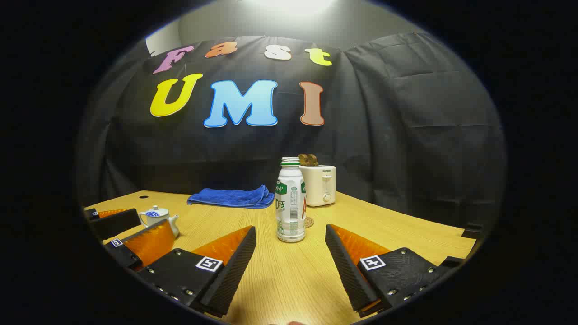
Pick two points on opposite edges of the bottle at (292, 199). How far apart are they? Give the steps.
Real size: about 5.8 cm
Endpoints: (275, 199), (305, 199)
Size in pixels = 305 - 275 = 30 px
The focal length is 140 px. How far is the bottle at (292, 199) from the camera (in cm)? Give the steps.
Distance from the camera = focal length * real size / size in pixels = 140 * 5.8 / 30 = 27.1 cm
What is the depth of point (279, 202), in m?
0.262
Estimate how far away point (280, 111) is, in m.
0.658
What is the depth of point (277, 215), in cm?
26.7
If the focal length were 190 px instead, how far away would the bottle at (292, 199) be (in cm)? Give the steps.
Distance from the camera = focal length * real size / size in pixels = 190 * 5.8 / 30 = 36.7 cm
